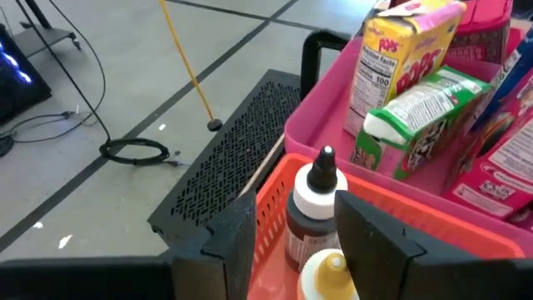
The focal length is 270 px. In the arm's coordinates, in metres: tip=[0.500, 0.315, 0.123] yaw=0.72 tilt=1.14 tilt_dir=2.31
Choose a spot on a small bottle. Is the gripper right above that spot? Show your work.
Small bottle: pixel (311, 230)
Spot straight below the gripper: (291, 291)
Error right in the image ≈ 0.010 m
Error up in the image ≈ 0.005 m
Image right, in the arm's axes = (cos(yaw), sin(yaw)) = (cos(0.72), sin(0.72)) = (0.752, 0.659)
Image up, in the arm's axes = (-sin(yaw), cos(yaw)) = (-0.659, 0.752)
Move = error right · image right + error up · image up = 0.010 · (0.752, 0.659) + 0.005 · (-0.659, 0.752) = (0.004, 0.010) m
Target = tip + move = (0.500, 0.315) + (0.004, 0.010) = (0.504, 0.325) m
Length of the move = √(0.004² + 0.010²) = 0.011 m
Lined up (within 0.02 m)? 0.011 < 0.02, so yes
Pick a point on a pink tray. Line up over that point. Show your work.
Pink tray: pixel (313, 125)
Spot straight below the gripper: (291, 291)
Error right in the image ≈ 0.029 m
Error up in the image ≈ 0.136 m
Image right, in the arm's axes = (cos(yaw), sin(yaw)) = (cos(0.72), sin(0.72)) = (0.752, 0.659)
Image up, in the arm's axes = (-sin(yaw), cos(yaw)) = (-0.659, 0.752)
Move = error right · image right + error up · image up = 0.029 · (0.752, 0.659) + 0.136 · (-0.659, 0.752) = (-0.068, 0.121) m
Target = tip + move = (0.500, 0.315) + (-0.068, 0.121) = (0.432, 0.436) m
Length of the move = √((-0.068)² + 0.121²) = 0.139 m
Lined up before the move (within 0.02 m)? 0.139 ≥ 0.02, so no
